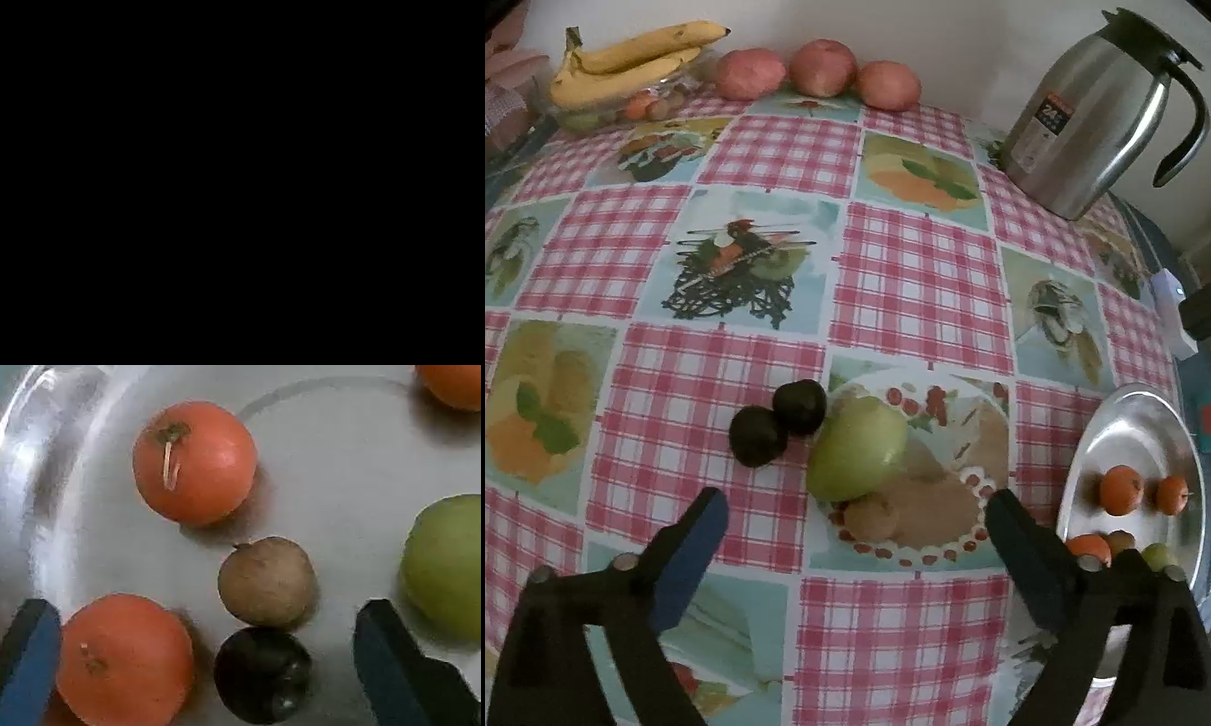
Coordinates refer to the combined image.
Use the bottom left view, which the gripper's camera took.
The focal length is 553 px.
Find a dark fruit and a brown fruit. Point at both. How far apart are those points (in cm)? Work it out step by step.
Dark fruit: at (263, 674), depth ≈ 13.2 cm
Brown fruit: at (268, 582), depth ≈ 13.9 cm
Offset across the image ≈ 2.3 cm
Depth offset = 13.9 − 13.2 = 0.7 cm
Straight-line distance = √(offset across the image² + depth offset²) = √(2.3² + 0.7²) = 2.4 cm
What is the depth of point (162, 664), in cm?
13.4
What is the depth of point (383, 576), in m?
0.15
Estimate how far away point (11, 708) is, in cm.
8.3
